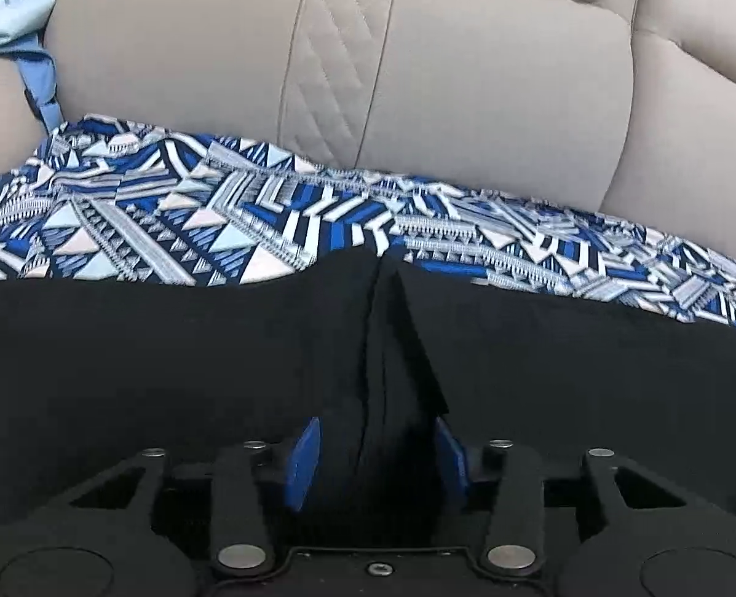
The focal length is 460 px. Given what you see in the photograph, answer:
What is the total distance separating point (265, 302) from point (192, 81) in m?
0.307

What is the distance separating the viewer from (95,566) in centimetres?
4.9

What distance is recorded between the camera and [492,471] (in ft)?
0.305

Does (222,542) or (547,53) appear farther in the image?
(547,53)

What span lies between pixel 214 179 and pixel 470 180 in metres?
0.254

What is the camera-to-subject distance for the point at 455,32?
15.05 inches

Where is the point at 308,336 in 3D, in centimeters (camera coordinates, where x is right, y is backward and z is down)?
(-2.6, -19.7, 1.6)

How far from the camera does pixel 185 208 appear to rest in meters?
0.310

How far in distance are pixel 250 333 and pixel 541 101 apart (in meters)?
0.386

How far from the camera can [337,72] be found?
39.1cm

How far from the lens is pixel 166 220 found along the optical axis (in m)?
0.295

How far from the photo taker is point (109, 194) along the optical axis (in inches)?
12.40

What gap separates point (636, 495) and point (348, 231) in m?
0.265

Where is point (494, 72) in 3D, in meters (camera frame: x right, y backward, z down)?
(0.122, -0.401, -0.224)

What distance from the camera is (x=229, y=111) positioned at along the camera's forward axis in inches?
16.03

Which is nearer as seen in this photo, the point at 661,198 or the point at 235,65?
the point at 235,65

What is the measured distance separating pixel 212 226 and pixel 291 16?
229 mm

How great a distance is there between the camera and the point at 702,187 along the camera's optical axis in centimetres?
45.8

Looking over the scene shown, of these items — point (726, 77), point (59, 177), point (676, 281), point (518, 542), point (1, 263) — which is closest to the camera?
point (518, 542)

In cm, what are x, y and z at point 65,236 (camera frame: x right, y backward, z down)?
(-20.5, -26.1, -4.3)

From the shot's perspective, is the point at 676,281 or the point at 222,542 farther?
the point at 676,281

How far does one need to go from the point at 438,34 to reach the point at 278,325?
0.337 m

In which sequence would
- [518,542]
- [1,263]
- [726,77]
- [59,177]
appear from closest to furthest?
1. [518,542]
2. [1,263]
3. [59,177]
4. [726,77]
